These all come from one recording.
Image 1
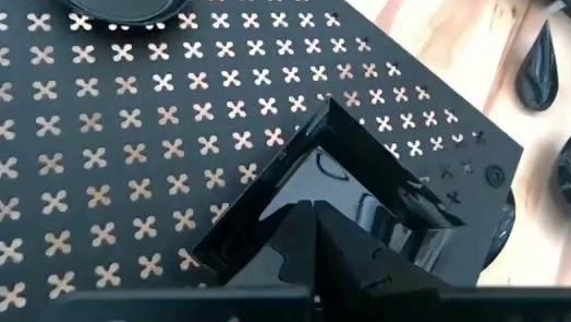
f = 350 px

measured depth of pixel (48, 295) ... 92 mm.
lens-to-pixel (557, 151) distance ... 366 mm.
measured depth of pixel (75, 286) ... 94 mm.
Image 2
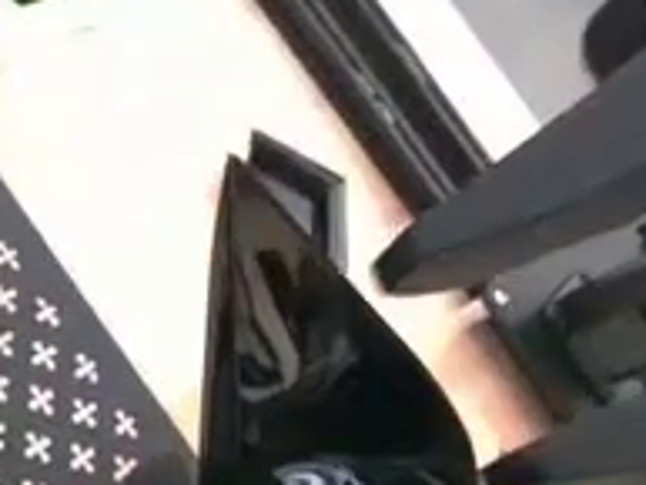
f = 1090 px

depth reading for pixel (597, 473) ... 112 mm.
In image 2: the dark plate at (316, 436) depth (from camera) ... 117 mm.
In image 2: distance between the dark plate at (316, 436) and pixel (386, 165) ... 503 mm.
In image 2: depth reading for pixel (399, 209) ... 610 mm.
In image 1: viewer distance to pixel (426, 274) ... 64 mm.
